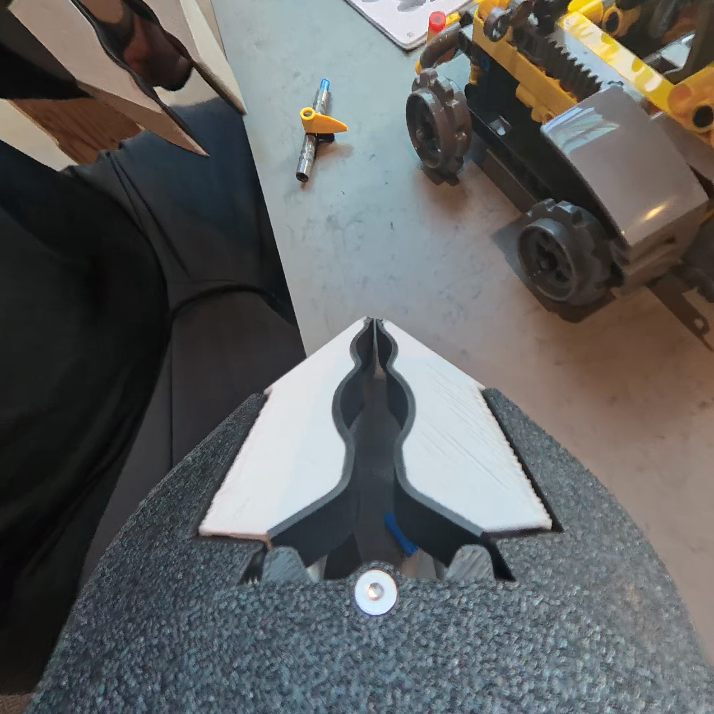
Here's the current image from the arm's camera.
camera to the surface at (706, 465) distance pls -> 11.6cm.
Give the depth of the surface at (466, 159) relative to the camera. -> 17.5cm.
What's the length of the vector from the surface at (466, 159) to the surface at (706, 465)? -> 16.0cm.
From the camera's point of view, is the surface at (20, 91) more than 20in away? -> Nope.
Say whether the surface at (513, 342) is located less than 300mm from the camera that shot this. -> Yep.
